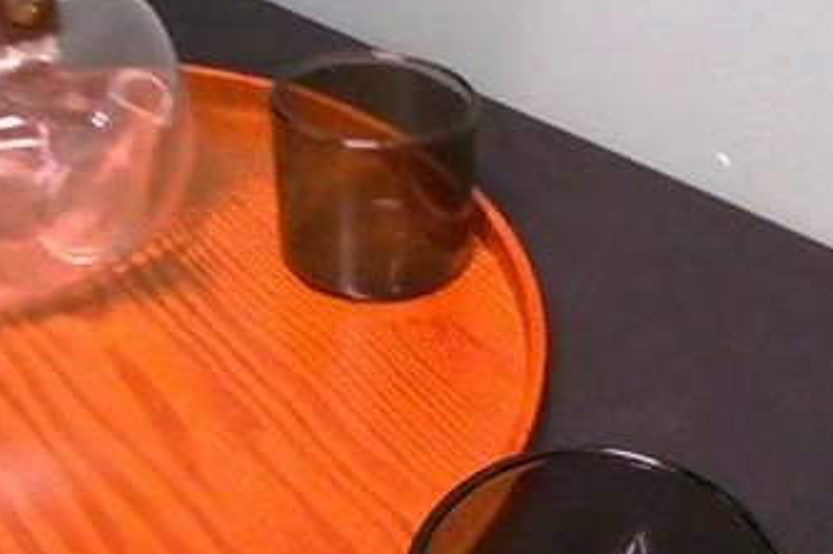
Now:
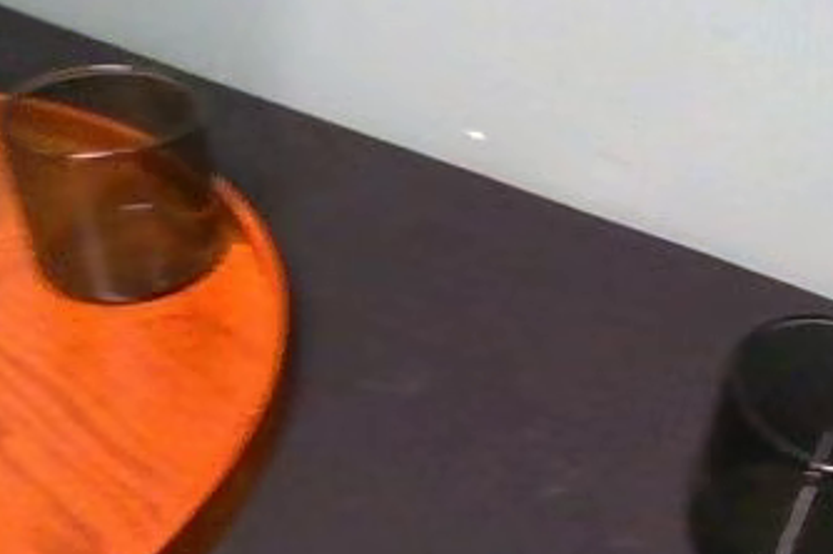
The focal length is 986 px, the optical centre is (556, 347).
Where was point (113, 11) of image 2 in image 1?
[353, 4]
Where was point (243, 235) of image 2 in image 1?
[494, 242]
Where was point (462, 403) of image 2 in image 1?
[726, 447]
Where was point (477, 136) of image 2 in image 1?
[724, 159]
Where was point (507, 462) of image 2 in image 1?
[780, 521]
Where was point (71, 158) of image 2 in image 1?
[340, 145]
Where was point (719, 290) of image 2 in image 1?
out of view
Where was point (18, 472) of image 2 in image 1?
[269, 471]
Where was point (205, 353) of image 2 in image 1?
[454, 363]
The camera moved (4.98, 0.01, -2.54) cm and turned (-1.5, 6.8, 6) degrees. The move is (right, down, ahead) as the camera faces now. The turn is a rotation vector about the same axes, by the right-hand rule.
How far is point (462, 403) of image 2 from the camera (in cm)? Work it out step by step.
In image 1: (726, 447)
Lens distortion: small
Without the rotation = (726, 447) rotated by (1.5, -6.8, -6) degrees = (615, 408)
Shift in x = 615 - 462 = 153 px
Pixels from centre = 615 - 556 = 59 px
Depth = (focal length * move right - pixels from centre * move ahead) / shift = (986 * 4.98 - 59 * (-2.54)) / 153 = (4910.28 - (-149.86)) / 153 = 5060.14 / 153 = 33.1 cm
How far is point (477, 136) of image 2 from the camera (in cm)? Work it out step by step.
In image 1: (724, 159)
Lens distortion: small
Without the rotation = (724, 159) rotated by (1.5, -6.8, -6) degrees = (585, 124)
Shift in x = 585 - 477 = 108 px
Pixels from centre = 585 - 556 = 29 px
Depth = (focal length * move right - pixels from centre * move ahead) / shift = (986 * 4.98 - 29 * (-2.54)) / 108 = (4910.28 - (-73.66)) / 108 = 4983.94 / 108 = 46.1 cm
